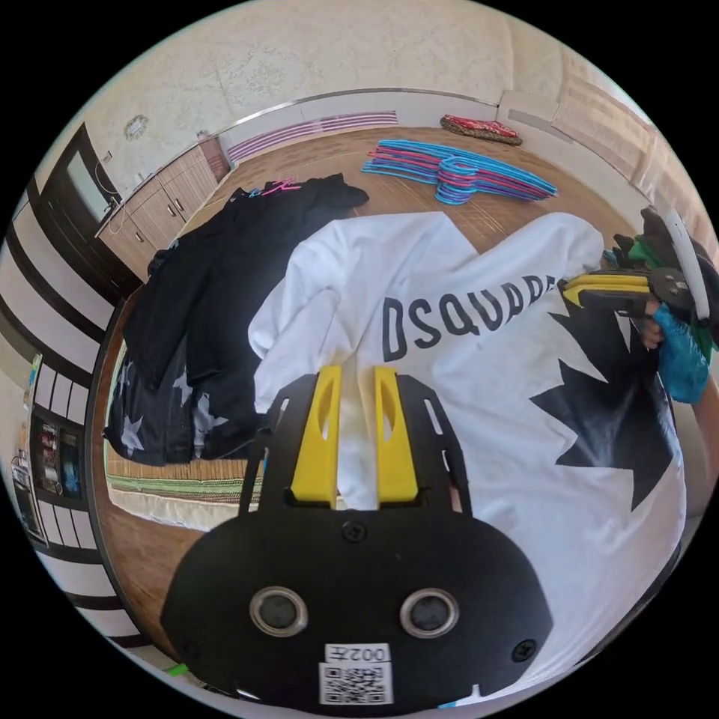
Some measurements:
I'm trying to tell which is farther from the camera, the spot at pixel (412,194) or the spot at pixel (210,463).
spot at pixel (412,194)
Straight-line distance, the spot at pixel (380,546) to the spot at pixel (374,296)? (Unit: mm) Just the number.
176
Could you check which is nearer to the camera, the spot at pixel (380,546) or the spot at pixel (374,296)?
spot at pixel (380,546)
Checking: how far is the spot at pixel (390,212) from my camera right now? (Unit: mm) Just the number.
308
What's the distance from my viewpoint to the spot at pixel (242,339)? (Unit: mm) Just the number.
216
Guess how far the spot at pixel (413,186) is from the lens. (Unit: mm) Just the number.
361
